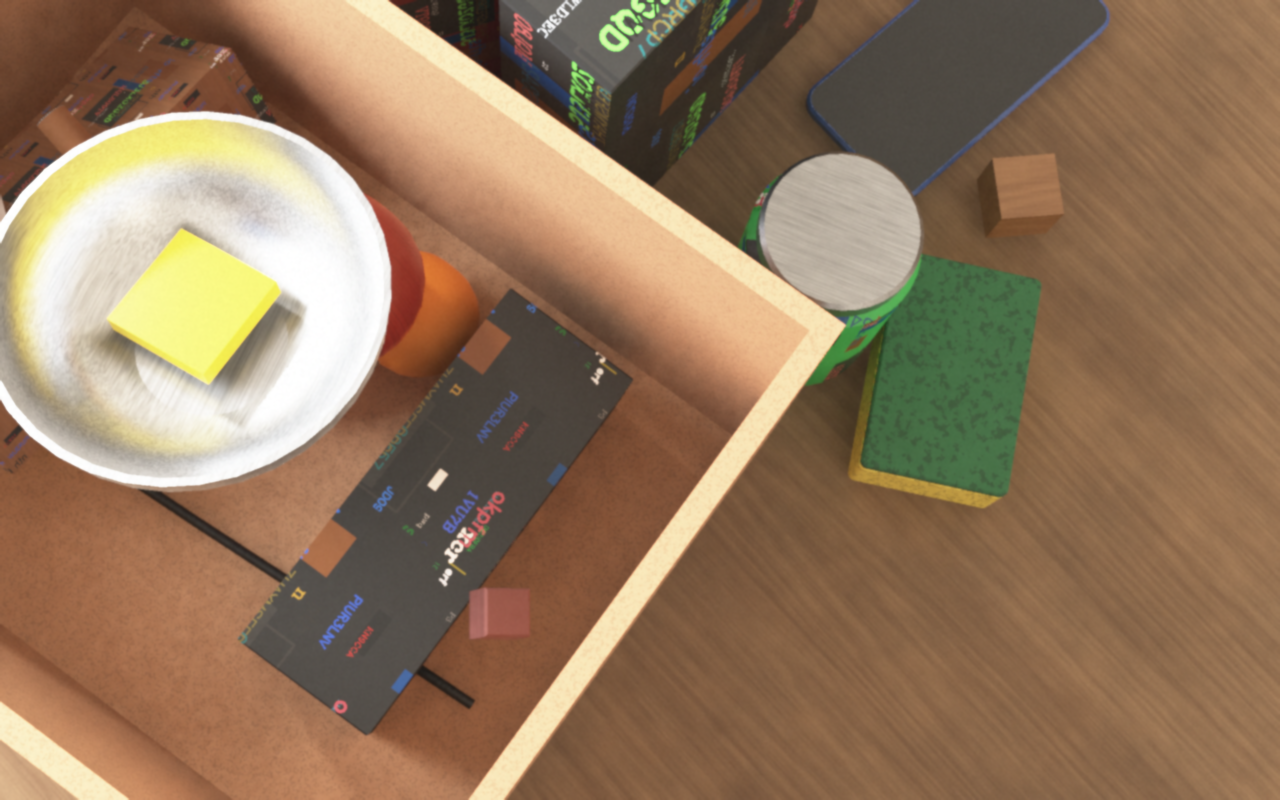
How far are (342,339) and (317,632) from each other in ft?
0.44

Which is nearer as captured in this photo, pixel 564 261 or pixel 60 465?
pixel 564 261

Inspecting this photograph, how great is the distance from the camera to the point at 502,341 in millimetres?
797

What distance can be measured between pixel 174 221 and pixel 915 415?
0.35m

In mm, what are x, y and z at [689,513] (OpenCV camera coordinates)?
(18, 41, 648)

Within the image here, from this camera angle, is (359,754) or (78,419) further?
(359,754)

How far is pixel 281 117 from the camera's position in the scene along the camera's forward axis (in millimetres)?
898

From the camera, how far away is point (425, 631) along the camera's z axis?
0.77 metres

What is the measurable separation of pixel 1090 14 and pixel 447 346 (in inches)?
15.23

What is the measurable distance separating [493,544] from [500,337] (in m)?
0.09

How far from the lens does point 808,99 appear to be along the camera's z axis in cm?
91.4

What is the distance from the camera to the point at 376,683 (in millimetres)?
764

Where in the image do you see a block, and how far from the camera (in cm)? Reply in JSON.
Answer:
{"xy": [1020, 195], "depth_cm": 88.4}

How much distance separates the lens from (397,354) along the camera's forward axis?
82.6 cm

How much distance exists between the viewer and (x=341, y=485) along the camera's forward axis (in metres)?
0.86

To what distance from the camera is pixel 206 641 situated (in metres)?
0.84

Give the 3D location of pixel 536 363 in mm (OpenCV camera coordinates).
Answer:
(-47, -16, 797)

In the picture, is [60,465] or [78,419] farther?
[60,465]
